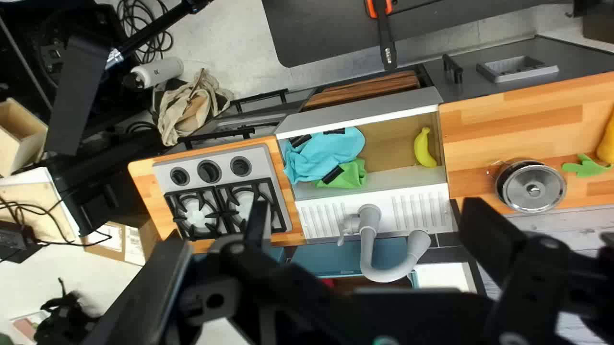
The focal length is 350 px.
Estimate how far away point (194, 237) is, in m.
0.93
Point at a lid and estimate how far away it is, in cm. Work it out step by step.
Pixel: (534, 190)
Opposite edges: (533, 165), (533, 212)
Span in the image = 212 - 165 = 47 px
True span ≈ 8.9 cm
Distance = focal length × true span / span in the image = 350 × 8.9 / 47 = 66.3 cm
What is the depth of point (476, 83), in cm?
70.7
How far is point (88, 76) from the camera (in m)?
0.75
